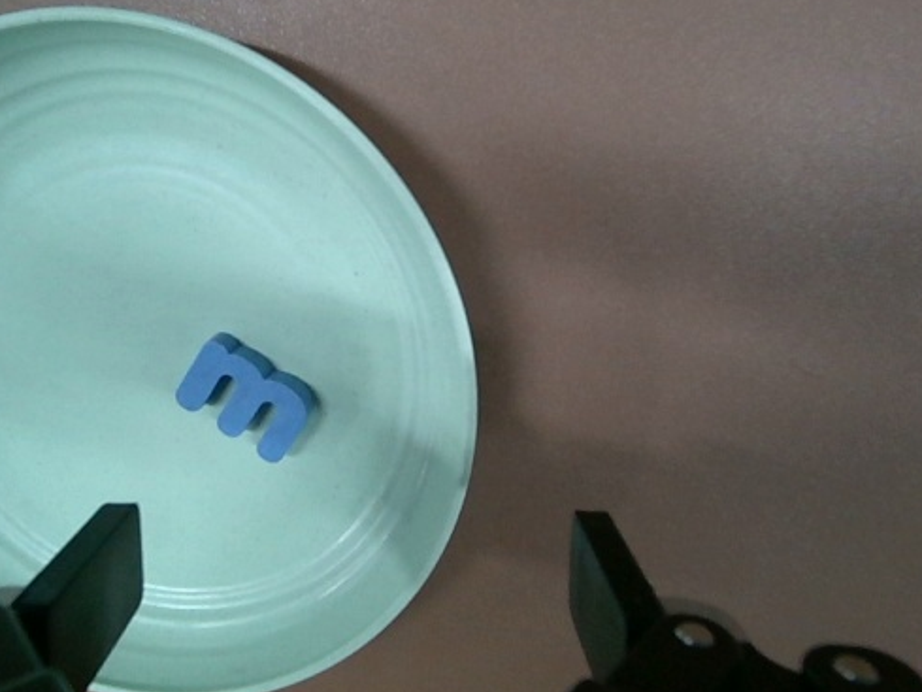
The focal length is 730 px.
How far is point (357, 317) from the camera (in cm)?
20.6
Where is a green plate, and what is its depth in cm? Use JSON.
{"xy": [21, 185], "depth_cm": 21.2}
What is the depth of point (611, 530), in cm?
13.9
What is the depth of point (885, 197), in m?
0.185
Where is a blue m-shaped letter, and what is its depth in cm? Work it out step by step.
Pixel: (247, 398)
Opposite edges: (193, 362), (302, 432)
Size in pixels = sqrt((302 - 193)**2 + (432 - 362)**2) = 130 px
Actual size ~ 3.7 cm
Distance = focal length * actual size / size in pixels = 730 * 3.7 / 130 = 20.8 cm
